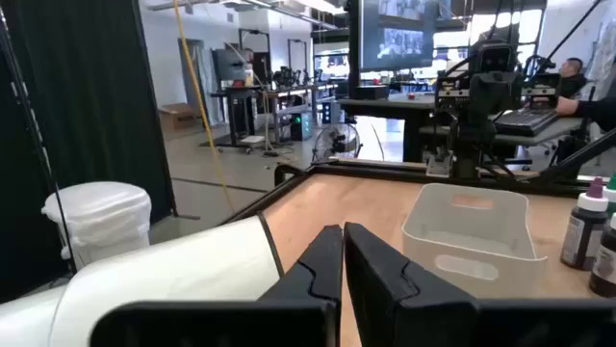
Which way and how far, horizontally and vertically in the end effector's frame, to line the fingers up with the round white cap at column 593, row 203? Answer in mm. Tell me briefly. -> You'd move 330 mm right and 102 mm down.
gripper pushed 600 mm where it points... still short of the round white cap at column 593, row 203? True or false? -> False
